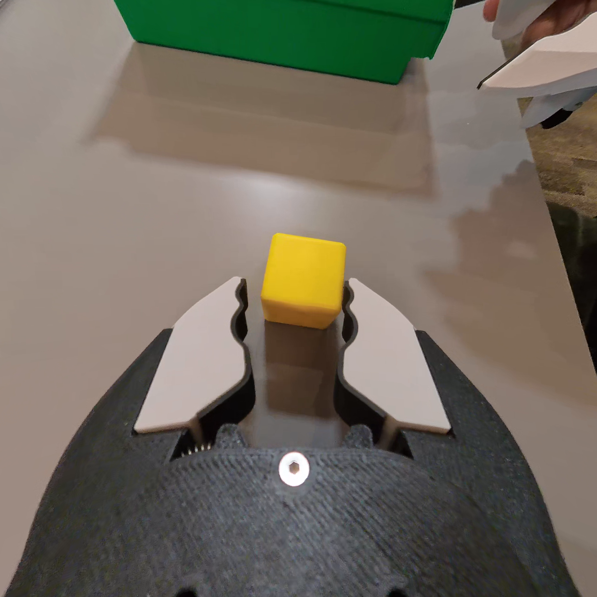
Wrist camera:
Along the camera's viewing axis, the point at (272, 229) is 18.6 cm out.
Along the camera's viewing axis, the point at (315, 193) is 20.1 cm out.
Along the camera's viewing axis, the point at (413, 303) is 17.5 cm out.
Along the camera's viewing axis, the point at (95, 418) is 6.3 cm out.
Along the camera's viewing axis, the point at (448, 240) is 19.5 cm out.
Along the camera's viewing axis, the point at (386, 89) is 25.1 cm out.
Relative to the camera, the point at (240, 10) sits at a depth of 21.2 cm.
